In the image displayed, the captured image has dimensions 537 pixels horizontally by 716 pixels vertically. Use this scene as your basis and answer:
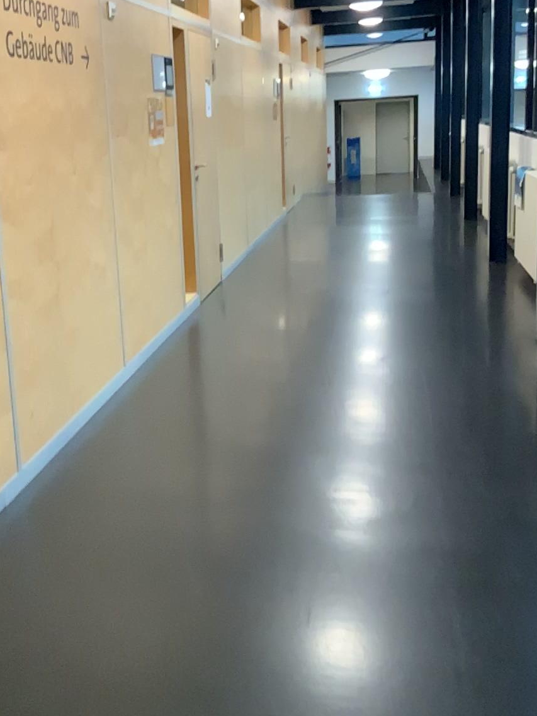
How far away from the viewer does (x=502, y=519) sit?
356 cm

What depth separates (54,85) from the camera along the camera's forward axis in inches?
169

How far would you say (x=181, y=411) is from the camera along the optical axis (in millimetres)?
4978

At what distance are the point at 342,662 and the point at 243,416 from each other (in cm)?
227

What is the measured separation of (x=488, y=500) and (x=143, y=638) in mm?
1483

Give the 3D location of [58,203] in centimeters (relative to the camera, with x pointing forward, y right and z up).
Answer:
(432, -91, 67)

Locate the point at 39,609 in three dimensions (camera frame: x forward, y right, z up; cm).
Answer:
(299, -68, -75)

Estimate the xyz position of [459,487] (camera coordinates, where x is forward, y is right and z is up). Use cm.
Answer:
(387, 72, -48)

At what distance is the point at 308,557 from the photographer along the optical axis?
3.31 m

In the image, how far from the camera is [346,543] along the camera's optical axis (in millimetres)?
3398

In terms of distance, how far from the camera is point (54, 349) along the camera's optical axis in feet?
14.3

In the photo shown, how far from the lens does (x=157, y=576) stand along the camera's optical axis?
320cm

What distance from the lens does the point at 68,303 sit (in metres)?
4.51

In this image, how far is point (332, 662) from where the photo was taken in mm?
2679
